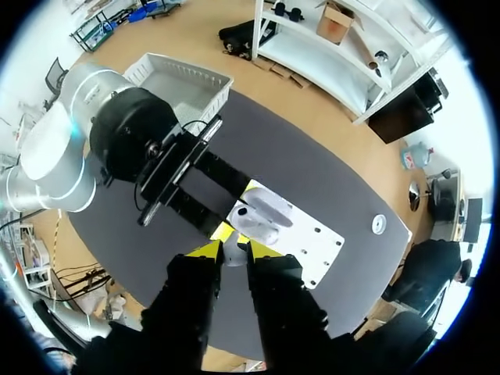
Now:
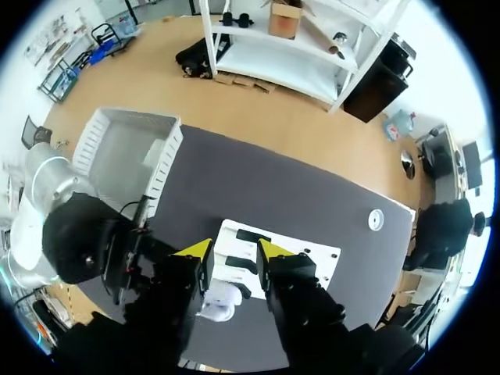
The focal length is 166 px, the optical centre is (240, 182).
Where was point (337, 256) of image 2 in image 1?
[340, 245]
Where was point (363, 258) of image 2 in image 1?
[361, 257]
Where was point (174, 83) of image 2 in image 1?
[212, 56]
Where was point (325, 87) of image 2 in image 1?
[356, 99]
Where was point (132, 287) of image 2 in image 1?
[170, 206]
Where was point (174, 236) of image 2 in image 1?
[198, 186]
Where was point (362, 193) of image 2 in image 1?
[372, 195]
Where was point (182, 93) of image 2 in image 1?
[218, 67]
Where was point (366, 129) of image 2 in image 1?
[384, 149]
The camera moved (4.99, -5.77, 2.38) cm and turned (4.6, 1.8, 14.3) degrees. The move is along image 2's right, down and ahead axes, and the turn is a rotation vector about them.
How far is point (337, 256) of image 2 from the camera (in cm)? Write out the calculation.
In image 1: (340, 245)
Lens distortion: too large to triangulate
Depth ≈ 32.0 cm
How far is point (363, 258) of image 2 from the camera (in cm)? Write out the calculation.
In image 1: (361, 257)
Lens distortion: too large to triangulate
Depth ≈ 32.4 cm
